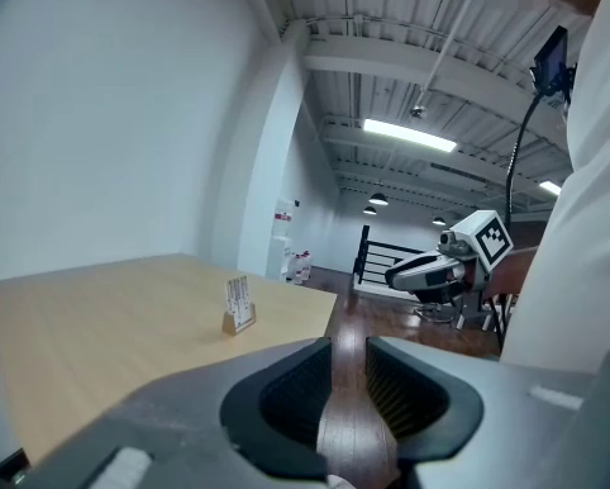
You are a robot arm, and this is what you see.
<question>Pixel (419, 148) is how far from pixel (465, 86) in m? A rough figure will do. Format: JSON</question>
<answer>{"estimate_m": 1.6}</answer>
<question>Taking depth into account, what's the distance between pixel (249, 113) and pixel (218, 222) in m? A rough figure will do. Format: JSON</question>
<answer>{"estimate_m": 0.9}</answer>
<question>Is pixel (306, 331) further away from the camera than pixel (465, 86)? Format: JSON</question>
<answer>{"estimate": false}</answer>
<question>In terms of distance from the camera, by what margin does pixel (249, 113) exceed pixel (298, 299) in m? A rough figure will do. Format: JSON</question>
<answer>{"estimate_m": 0.5}</answer>
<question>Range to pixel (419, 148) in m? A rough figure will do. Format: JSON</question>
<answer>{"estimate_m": 2.5}</answer>
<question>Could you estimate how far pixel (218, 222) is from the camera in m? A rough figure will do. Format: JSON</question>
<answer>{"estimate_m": 1.4}</answer>
